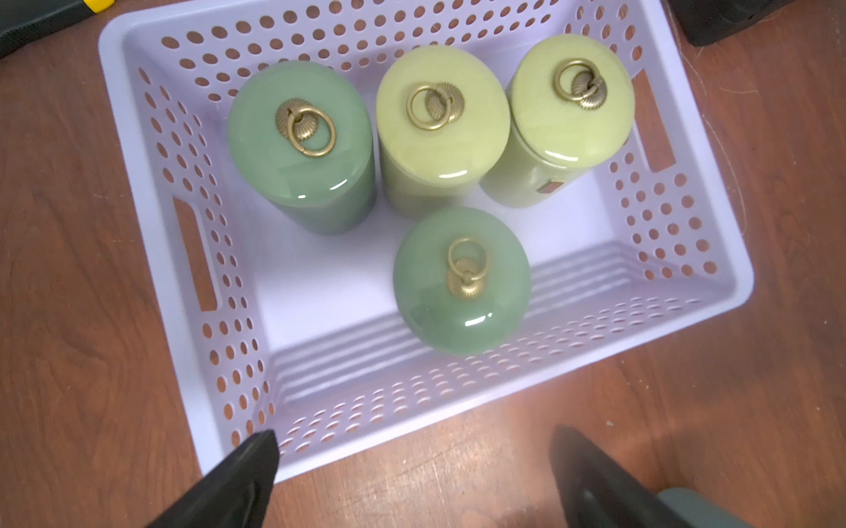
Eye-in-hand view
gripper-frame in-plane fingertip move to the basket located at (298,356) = Left by 9.5 centimeters; down by 7.7 centimeters
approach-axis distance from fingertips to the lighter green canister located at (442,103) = 12.3 centimeters
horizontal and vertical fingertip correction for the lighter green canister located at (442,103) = Right by 1.4 centimeters; up by 9.2 centimeters
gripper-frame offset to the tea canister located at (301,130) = Left by 6.1 centimeters; up by 7.9 centimeters; forward by 11.0 centimeters
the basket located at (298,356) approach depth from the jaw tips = 12.1 centimeters
